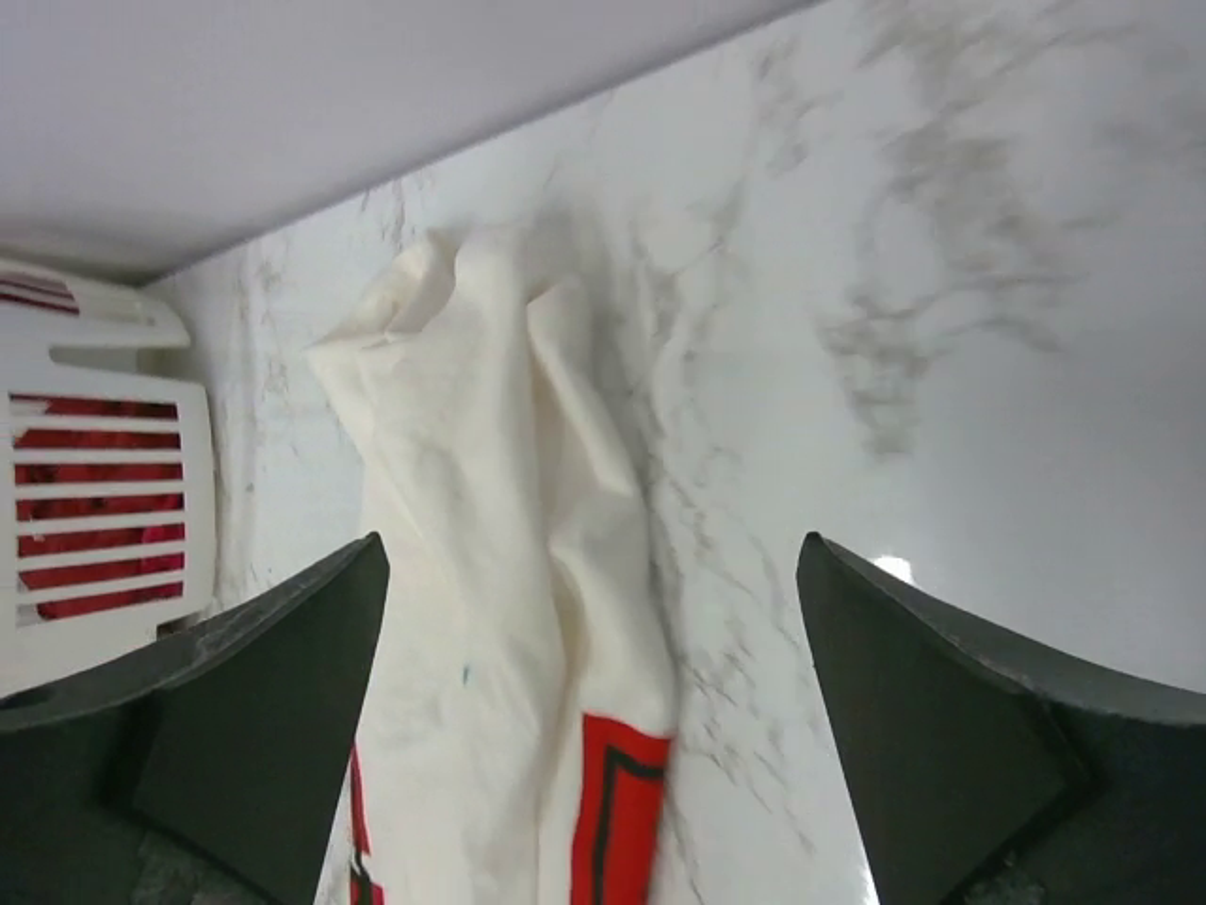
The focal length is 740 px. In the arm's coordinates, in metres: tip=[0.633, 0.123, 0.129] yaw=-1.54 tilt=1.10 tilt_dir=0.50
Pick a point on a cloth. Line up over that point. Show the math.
Cloth: at (517, 724)
Spot straight below the gripper: (815, 534)
Error right in the image ≈ -0.124 m
Error up in the image ≈ -0.080 m
Image right, in the arm's axes = (cos(yaw), sin(yaw)) = (cos(-1.54), sin(-1.54)) = (0.031, -1.000)
Image up, in the arm's axes = (-sin(yaw), cos(yaw)) = (1.000, 0.031)
Move = error right × image right + error up × image up = -0.124 × (0.031, -1.000) + (-0.080) × (1.000, 0.031) = (-0.084, 0.122) m
Goal = tip + move = (0.633, 0.123) + (-0.084, 0.122) = (0.549, 0.245) m
Distance to move = √((-0.084)² + 0.122²) = 0.148 m
Lined up to begin with (within 0.02 m)? 0.148 ≥ 0.02, so no
